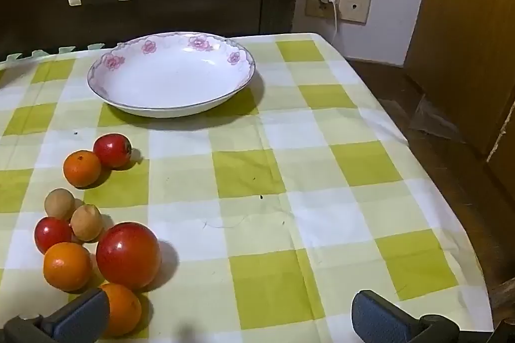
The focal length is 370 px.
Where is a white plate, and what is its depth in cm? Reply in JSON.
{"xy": [173, 80], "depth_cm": 40.8}
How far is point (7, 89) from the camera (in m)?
0.409
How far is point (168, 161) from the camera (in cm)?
32.4
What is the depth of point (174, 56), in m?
0.436
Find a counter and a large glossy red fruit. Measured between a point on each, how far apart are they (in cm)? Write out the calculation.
Counter: at (327, 209), depth ≈ 29.0 cm
Large glossy red fruit: at (128, 255), depth ≈ 21.6 cm
Gap in the image plane ≈ 14.1 cm
Depth gap = 29.0 - 21.6 = 7.4 cm
Straight-line distance = sqrt(gap in the image plane^2 + depth gap^2) = sqrt(14.1^2 + 7.4^2) = 15.9 cm
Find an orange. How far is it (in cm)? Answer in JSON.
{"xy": [123, 309], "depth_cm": 20.2}
